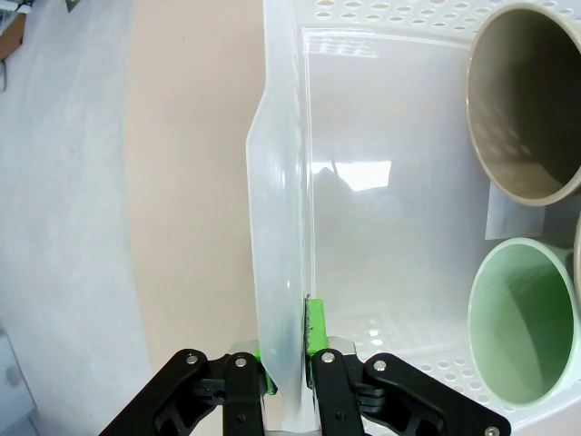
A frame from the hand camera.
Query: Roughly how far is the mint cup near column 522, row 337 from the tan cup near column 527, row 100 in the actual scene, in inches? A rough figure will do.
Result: 6in
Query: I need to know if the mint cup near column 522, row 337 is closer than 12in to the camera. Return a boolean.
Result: true
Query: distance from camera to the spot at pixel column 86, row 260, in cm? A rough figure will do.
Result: 152cm
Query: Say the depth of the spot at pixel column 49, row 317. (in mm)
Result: 1766mm
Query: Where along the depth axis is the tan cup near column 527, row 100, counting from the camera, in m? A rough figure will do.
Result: 0.15m
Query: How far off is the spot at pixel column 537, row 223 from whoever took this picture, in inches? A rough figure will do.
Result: 8in
